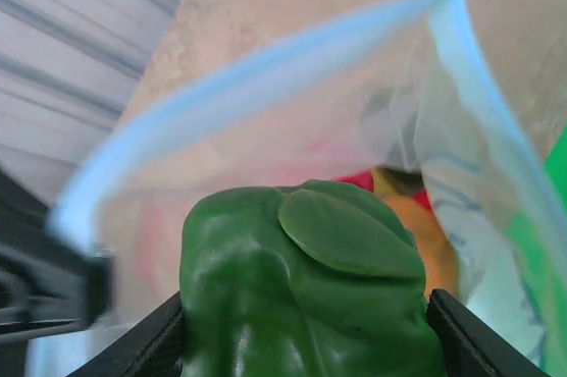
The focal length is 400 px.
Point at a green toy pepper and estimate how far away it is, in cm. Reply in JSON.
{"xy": [304, 277], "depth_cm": 8.0}
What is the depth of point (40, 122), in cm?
57.1
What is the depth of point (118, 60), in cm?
60.7
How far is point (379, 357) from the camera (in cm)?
7.7
